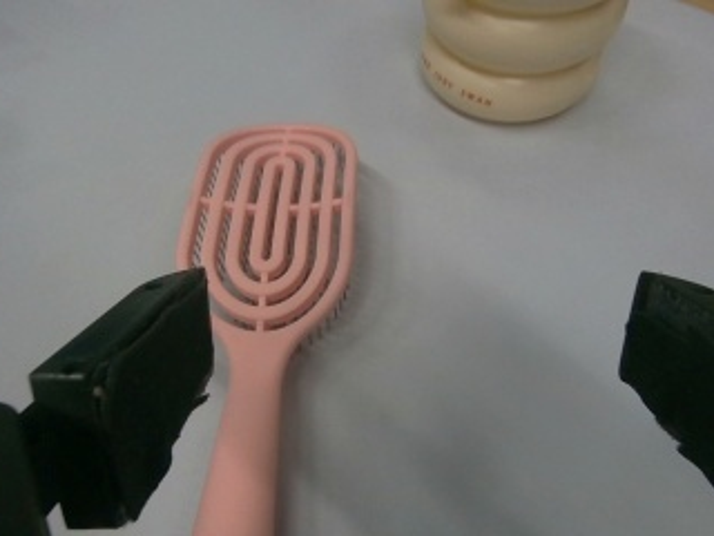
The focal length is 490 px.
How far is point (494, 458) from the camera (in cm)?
18.7
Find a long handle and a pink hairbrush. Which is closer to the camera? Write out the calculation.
Long handle: pixel (237, 501), depth ≈ 15.3 cm
Pink hairbrush: pixel (268, 231), depth ≈ 20.7 cm
Depths: 15.3 < 20.7
Closer: long handle
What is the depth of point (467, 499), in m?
0.180
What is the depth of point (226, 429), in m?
0.168
